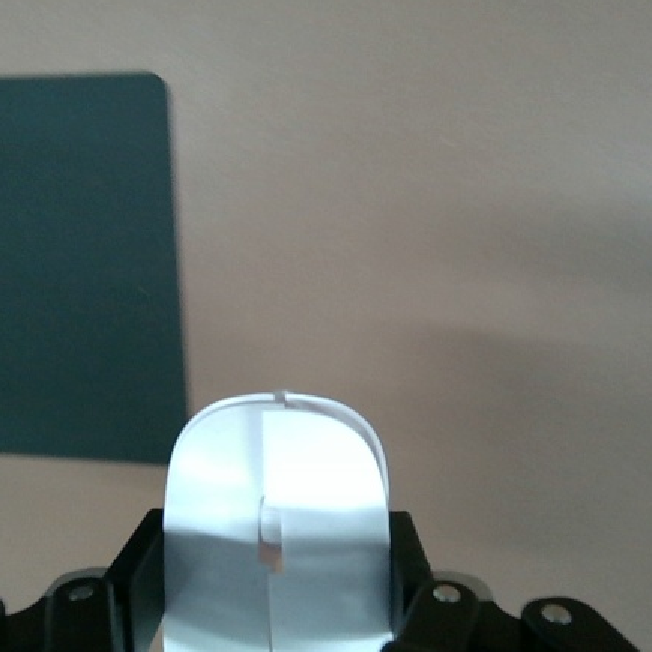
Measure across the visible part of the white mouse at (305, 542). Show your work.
Actual size: about 5.2 cm
Endpoints: (164, 542), (388, 542)
Size in pixels = 388 - 164 = 224 px
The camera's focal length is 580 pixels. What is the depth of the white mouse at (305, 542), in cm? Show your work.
Distance from the camera = focal length * actual size / size in pixels = 580 * 5.2 / 224 = 13.5 cm
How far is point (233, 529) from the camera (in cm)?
13.2
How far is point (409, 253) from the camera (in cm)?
28.3
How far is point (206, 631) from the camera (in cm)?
13.4
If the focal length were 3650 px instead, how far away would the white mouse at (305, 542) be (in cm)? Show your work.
Distance from the camera = focal length * actual size / size in pixels = 3650 * 5.2 / 224 = 84.7 cm
